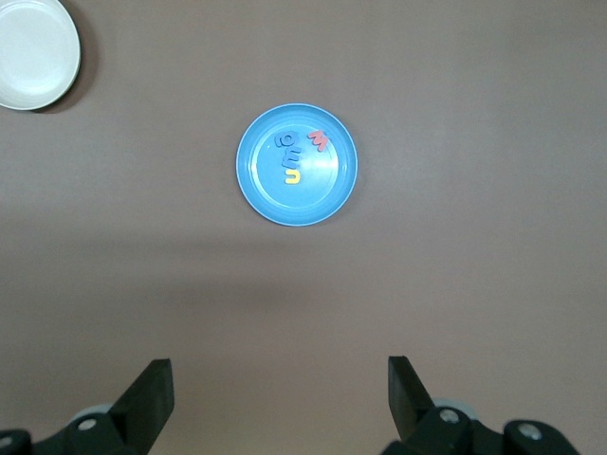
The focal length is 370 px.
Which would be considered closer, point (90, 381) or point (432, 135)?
point (432, 135)

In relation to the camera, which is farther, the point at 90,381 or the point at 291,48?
the point at 90,381

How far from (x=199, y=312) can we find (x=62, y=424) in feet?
1.13

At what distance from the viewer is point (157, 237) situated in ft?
2.09

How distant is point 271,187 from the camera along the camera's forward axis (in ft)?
2.02

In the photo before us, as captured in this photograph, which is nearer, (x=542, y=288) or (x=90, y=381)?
(x=542, y=288)

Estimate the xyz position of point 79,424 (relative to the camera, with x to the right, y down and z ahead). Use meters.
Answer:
(-0.064, 0.055, 0.103)

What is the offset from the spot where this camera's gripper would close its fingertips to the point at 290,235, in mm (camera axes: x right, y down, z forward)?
(-15, -49, 465)

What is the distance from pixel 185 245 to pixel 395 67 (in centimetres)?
46.3

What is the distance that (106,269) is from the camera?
647 millimetres

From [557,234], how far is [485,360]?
24.8cm

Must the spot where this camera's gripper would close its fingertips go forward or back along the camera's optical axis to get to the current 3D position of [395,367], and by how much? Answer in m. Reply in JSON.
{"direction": "back", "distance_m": 0.024}

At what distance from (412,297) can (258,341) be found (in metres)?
0.28

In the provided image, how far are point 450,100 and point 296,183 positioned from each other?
0.943ft

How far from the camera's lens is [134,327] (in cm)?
65.5

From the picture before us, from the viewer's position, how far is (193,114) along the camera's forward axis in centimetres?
61.7

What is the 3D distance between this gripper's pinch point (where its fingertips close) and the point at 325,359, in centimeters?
51.3

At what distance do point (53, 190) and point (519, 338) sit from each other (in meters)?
0.85

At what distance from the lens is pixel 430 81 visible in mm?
598

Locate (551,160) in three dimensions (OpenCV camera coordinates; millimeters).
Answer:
(407, -113, 602)

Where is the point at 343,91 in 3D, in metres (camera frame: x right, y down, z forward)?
(0.063, -0.227, 0.605)

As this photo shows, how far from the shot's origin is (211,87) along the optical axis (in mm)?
612

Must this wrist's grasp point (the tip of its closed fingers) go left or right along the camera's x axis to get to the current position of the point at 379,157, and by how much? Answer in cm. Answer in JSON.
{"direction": "right", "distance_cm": 13.5}

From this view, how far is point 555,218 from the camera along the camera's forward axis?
61.0cm

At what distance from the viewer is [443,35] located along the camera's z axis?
59.1 cm
